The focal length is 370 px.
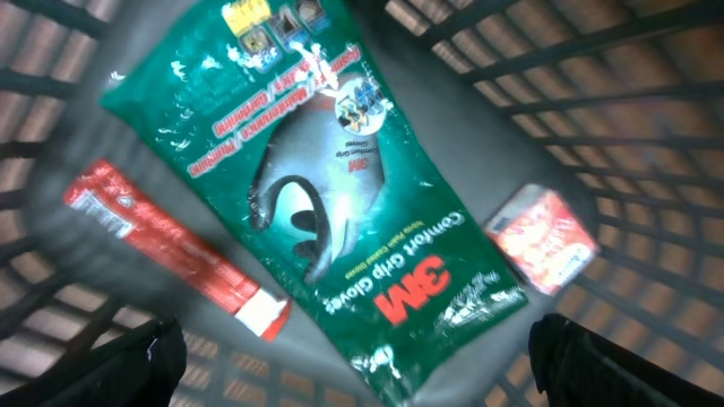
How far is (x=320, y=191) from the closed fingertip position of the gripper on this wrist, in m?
0.134

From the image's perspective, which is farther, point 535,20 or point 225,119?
point 225,119

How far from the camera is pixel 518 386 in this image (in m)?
0.295

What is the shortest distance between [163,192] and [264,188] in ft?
0.204

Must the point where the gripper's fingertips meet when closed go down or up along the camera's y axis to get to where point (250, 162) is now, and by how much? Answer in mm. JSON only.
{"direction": "up", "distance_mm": 57}

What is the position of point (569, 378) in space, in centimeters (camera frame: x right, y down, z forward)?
(4.7, 3.9, 8.2)

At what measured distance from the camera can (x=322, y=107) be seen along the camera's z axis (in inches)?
7.96

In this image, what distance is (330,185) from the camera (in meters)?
0.220

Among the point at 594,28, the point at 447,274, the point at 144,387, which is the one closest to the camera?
the point at 144,387

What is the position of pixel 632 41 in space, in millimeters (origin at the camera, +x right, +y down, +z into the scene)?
(99, -60, 133)

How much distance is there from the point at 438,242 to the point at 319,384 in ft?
0.437

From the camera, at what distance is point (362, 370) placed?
0.888 ft

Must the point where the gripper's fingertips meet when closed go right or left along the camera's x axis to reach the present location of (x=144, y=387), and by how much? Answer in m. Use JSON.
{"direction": "left", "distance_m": 0.048}

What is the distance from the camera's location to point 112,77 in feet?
0.628

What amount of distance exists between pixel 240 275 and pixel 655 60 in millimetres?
233

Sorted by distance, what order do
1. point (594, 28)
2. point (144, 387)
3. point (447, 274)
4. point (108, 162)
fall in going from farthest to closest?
point (447, 274) → point (108, 162) → point (594, 28) → point (144, 387)

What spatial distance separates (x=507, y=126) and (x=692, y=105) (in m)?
0.114

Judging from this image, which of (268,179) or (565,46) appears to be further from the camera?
(268,179)

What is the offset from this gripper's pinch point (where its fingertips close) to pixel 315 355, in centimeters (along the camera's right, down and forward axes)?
(-3.4, 7.7, 17.3)

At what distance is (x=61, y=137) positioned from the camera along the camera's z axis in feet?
0.631

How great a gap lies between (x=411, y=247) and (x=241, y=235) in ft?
0.358

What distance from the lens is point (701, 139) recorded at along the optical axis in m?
0.158

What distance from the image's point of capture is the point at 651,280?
251 millimetres

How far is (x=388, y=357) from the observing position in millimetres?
269

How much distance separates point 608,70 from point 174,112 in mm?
206

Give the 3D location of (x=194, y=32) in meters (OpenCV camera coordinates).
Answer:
(-0.085, -0.086, 0.183)

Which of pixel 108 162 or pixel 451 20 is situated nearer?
pixel 451 20
